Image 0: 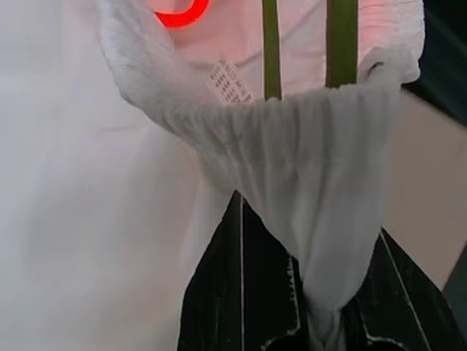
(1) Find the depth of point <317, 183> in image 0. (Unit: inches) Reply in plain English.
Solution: The camera is separated from point <317, 183> in image 0 by 2.4 in.
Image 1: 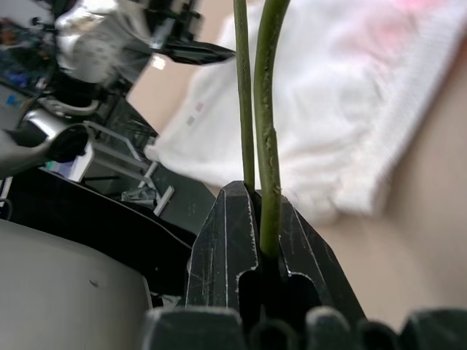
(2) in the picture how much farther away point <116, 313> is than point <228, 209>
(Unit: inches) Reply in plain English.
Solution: The depth gap between point <228, 209> and the farther point <116, 313> is 7.2 in.
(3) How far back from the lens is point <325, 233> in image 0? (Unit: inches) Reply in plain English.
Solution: Judging by eye, point <325, 233> in image 0 is 2.5 in from the camera.
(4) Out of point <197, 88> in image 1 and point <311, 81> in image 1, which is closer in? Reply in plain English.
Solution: In the depth comparison of point <197, 88> in image 1 and point <311, 81> in image 1, the closer one is point <311, 81> in image 1.
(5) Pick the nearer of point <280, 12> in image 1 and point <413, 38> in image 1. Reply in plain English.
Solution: Comparing how far point <280, 12> in image 1 and point <413, 38> in image 1 are from the camera, the nearer is point <280, 12> in image 1.
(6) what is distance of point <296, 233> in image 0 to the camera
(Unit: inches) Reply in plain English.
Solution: The estimated depth of point <296, 233> in image 0 from the camera is 2.5 in.
